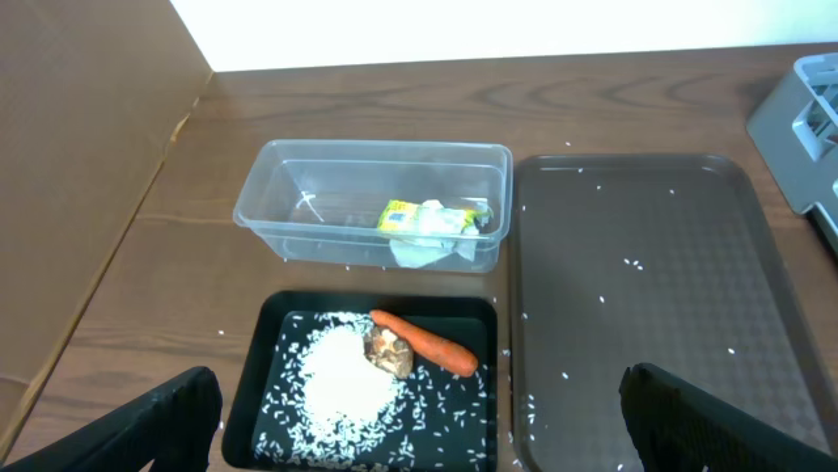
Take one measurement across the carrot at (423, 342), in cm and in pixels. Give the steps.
Physical size ≈ 13.0 cm
Opposite edges: (372, 317), (475, 368)
Apparent size = sqrt((475 - 372)^2 + (368 - 317)^2) = 115 px
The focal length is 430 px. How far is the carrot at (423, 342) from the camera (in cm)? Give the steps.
Depth = focal length * physical size / apparent size = 430 * 13.0 / 115 = 48.6 cm
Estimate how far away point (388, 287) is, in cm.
53.1
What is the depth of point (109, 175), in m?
0.610
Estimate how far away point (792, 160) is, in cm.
51.1
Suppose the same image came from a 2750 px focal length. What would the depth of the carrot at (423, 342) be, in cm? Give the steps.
Depth = focal length * physical size / apparent size = 2750 * 13.0 / 115 = 310.9 cm
